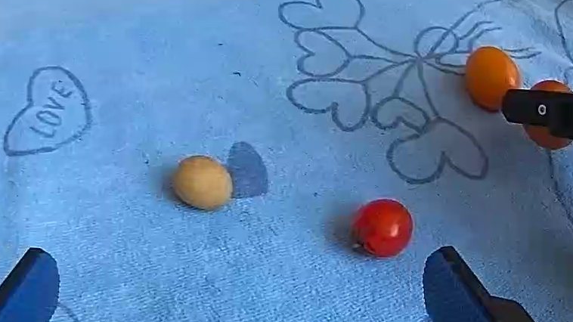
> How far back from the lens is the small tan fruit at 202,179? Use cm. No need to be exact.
Approximately 21 centimetres.
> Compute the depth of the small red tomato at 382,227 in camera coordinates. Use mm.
Its depth is about 190 millimetres.
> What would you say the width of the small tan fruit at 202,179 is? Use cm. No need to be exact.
I'd estimate 3 centimetres.
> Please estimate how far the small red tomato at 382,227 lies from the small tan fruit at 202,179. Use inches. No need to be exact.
Estimated: 3 inches.
